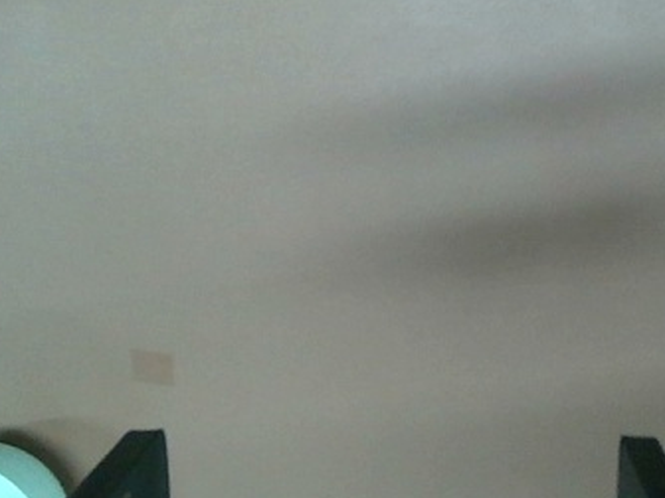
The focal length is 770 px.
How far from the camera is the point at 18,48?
517mm

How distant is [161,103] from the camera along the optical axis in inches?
19.73

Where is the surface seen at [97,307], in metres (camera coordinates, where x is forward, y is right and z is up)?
(0.558, -0.157, -0.038)

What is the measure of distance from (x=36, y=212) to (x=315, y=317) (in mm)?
202

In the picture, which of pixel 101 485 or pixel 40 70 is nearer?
pixel 101 485

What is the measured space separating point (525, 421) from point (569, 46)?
243 millimetres

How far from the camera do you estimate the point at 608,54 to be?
0.417 meters

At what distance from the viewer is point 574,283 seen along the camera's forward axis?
462 mm

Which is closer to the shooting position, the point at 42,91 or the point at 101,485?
the point at 101,485

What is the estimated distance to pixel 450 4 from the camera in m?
0.433

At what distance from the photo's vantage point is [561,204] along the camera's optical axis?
450 mm

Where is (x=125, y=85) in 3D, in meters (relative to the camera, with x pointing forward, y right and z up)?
(0.504, -0.130, 0.105)

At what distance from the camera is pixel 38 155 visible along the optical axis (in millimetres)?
536

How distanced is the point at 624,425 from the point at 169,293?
1.023 ft

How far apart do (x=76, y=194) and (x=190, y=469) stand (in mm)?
208

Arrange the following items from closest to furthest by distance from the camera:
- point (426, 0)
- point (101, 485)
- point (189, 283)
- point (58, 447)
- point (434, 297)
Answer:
point (101, 485), point (426, 0), point (434, 297), point (189, 283), point (58, 447)

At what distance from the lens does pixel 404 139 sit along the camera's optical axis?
46.5cm

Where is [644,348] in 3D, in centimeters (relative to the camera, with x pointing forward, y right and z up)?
(46.3, 19.4, -6.3)

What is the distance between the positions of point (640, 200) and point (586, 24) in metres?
0.110

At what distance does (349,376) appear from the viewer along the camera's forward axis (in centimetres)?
52.3

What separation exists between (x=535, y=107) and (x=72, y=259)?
327 millimetres

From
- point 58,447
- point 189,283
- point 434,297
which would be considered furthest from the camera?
point 58,447

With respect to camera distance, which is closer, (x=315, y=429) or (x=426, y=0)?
(x=426, y=0)
